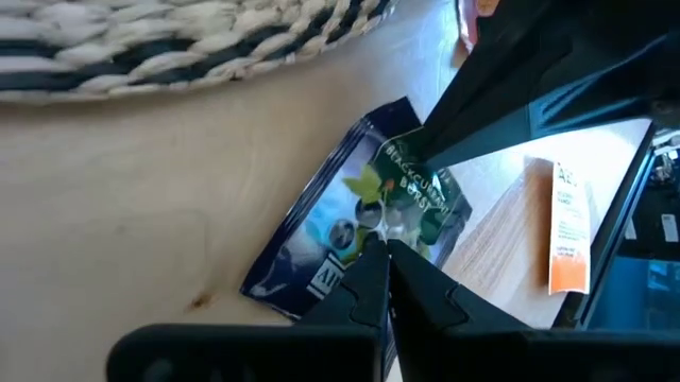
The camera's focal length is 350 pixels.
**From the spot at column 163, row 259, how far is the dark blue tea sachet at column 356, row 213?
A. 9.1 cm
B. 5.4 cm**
B.

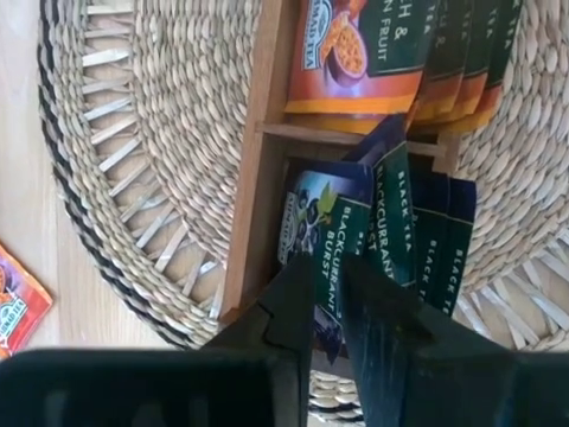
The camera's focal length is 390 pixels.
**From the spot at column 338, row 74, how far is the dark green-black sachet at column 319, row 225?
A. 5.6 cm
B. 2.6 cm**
A.

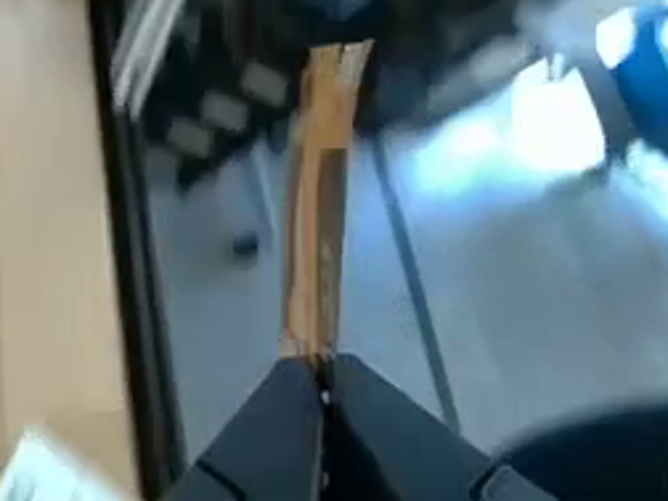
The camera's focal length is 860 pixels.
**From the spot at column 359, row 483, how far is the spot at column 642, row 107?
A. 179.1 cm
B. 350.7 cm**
B.

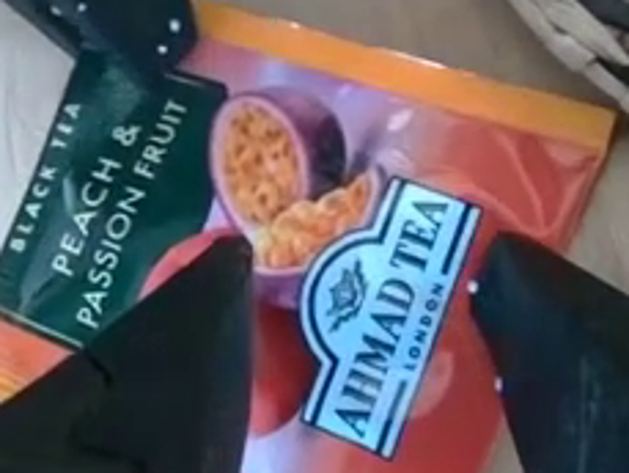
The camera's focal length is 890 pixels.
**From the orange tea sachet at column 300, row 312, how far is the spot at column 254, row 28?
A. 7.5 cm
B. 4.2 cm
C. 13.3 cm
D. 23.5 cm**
B.

